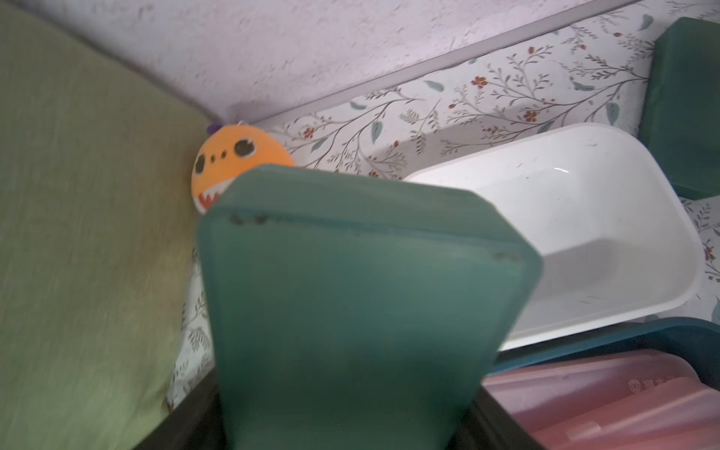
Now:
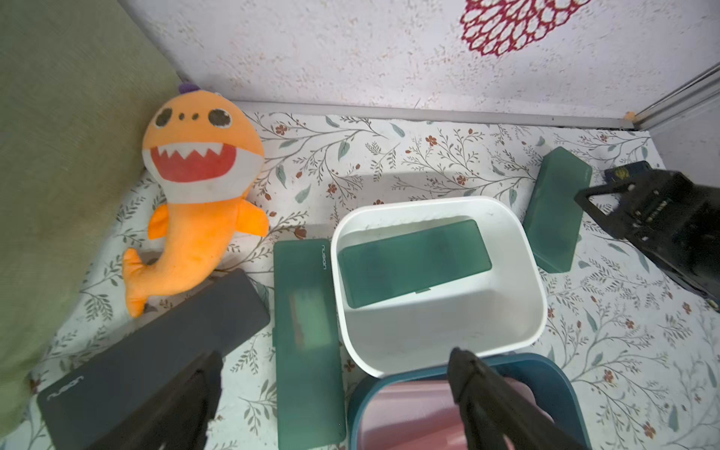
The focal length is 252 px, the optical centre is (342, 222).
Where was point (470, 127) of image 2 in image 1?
[530, 45]
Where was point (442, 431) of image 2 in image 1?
[564, 423]
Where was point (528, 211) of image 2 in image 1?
[643, 125]
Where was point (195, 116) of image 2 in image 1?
[223, 154]
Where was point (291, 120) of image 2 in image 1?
[316, 120]
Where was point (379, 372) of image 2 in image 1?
hidden
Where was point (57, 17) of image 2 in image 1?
[95, 112]
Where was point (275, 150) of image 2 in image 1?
[307, 156]
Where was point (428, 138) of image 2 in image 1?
[474, 81]
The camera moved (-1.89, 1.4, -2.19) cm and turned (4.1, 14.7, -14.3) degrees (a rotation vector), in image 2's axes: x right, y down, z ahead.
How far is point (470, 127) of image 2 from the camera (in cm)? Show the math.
In image 1: (530, 45)
Lens distortion: small, but non-square pixels can throw off triangulation
Depth ≈ 41.5 cm
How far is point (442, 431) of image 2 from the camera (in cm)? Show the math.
In image 1: (564, 423)
Lens distortion: small, but non-square pixels can throw off triangulation
Depth ≈ 26.1 cm
